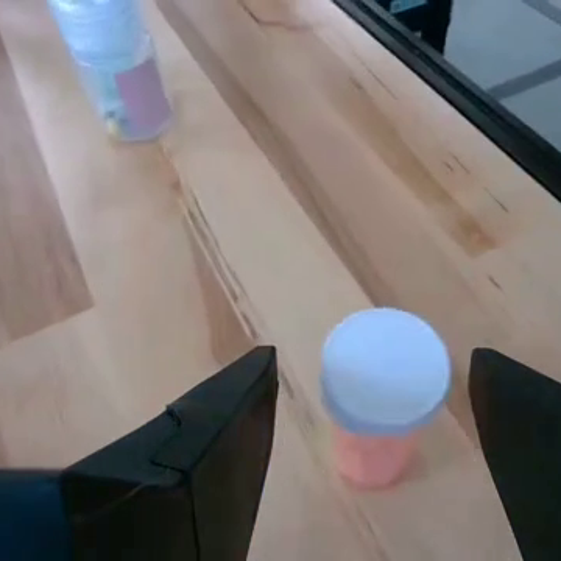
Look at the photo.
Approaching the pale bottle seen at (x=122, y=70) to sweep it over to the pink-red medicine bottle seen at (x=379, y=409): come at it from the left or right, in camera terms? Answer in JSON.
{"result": "left"}
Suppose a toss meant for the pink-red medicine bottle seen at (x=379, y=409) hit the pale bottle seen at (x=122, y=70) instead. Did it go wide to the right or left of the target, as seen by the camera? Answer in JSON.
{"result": "left"}
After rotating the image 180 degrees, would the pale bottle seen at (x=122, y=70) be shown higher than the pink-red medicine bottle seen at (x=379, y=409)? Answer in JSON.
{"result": "no"}
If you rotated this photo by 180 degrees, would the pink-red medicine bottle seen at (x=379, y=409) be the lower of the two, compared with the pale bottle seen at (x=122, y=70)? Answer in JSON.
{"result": "no"}
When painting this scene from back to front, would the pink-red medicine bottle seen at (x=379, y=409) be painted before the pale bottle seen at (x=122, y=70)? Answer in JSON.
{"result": "no"}
